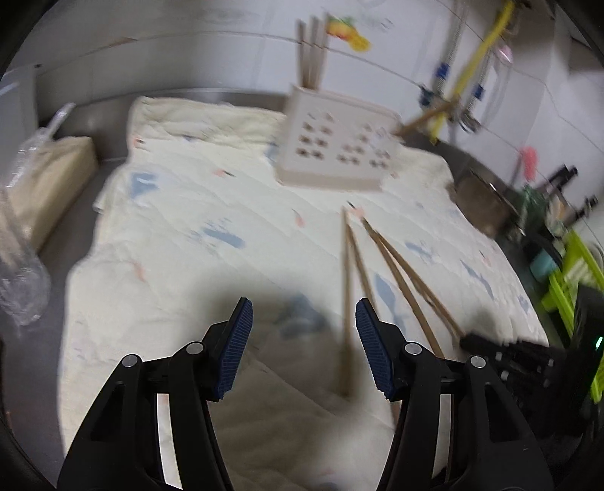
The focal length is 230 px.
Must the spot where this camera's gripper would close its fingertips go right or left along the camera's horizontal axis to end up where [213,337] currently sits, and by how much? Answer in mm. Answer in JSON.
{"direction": "left", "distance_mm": 36}

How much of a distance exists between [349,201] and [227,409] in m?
0.31

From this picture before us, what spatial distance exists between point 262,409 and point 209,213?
20.9cm

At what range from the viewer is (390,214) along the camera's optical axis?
0.35m

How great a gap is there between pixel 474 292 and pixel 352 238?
20.1 cm

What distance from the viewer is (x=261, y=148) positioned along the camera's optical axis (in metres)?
0.38

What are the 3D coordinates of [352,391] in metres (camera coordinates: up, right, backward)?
(-0.112, 0.036, -0.149)

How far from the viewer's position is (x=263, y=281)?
20.6 cm

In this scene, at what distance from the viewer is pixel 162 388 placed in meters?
0.06

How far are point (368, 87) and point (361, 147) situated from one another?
195mm

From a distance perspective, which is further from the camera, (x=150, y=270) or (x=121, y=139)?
(x=121, y=139)

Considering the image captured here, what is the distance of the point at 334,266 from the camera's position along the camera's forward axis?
9.44 inches

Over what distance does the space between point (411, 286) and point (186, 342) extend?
23.3 centimetres

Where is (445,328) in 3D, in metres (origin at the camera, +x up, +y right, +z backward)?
(-0.093, 0.155, -0.209)

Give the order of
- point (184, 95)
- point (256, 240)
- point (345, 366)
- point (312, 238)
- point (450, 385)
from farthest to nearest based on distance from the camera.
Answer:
1. point (184, 95)
2. point (312, 238)
3. point (256, 240)
4. point (345, 366)
5. point (450, 385)

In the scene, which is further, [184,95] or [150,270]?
[184,95]

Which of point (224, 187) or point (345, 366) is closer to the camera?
point (345, 366)

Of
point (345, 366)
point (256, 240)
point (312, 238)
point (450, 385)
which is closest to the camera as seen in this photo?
point (450, 385)

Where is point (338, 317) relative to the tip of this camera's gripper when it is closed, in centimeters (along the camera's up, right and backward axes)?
(-3.0, 3.1, -6.7)

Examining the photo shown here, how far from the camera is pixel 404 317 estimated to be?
0.21 m

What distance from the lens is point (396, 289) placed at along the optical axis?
0.773ft

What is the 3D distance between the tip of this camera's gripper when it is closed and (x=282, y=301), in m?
0.07

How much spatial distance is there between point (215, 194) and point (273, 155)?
0.15 meters

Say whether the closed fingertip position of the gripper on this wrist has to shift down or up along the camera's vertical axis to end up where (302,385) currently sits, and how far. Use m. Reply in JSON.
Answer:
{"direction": "down", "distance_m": 0.068}

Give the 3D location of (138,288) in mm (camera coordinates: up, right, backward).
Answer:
(-38, -142, -160)

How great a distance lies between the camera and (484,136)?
1.634ft

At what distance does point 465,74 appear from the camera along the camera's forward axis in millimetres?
342
